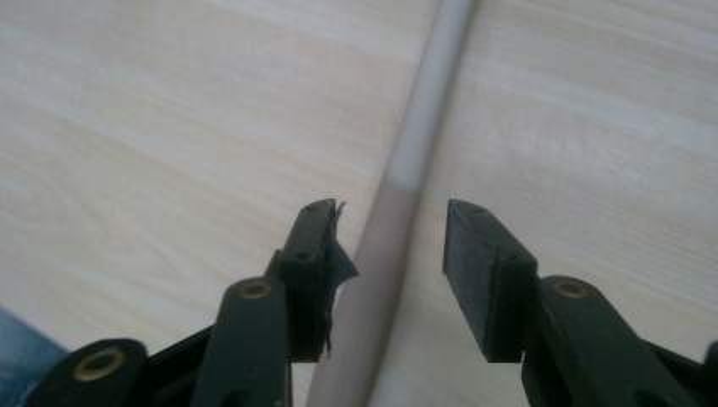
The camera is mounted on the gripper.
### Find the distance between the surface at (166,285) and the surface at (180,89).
approx 4.2 inches

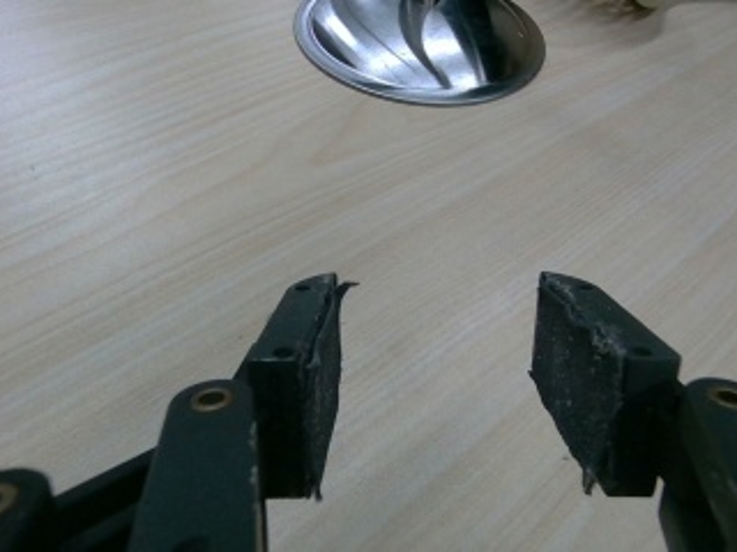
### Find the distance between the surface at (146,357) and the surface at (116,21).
approx 8.3 inches

